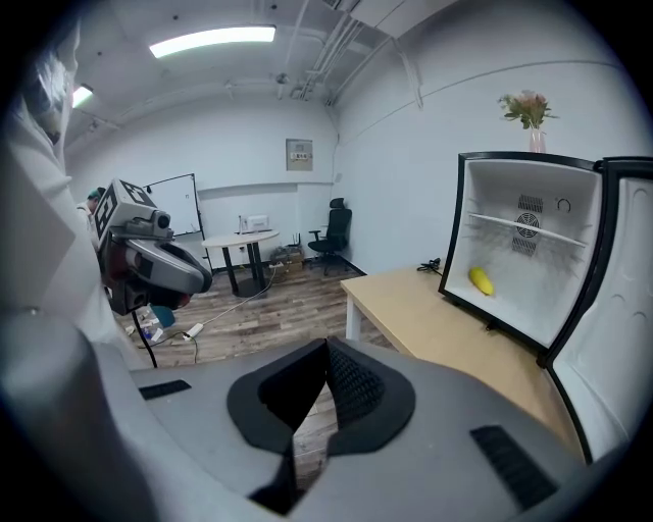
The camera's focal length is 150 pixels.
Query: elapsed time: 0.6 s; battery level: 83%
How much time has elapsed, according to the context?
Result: 0.6 s
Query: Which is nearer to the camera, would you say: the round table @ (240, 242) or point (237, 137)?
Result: The round table @ (240, 242).
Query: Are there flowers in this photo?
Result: Yes, there are.
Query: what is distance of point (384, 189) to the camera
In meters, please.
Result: 1.61 m.
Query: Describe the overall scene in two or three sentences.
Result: This is a wide-angle view of a white-walled room with a wood-look floor and bright ceiling lights. On the right, a small open fridge stands on a light wooden table, while a round table, an office chair and a whiteboard are in the background. Grey and black robot or gripper parts fill the foreground and left side.
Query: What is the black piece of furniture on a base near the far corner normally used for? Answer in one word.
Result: Sitting
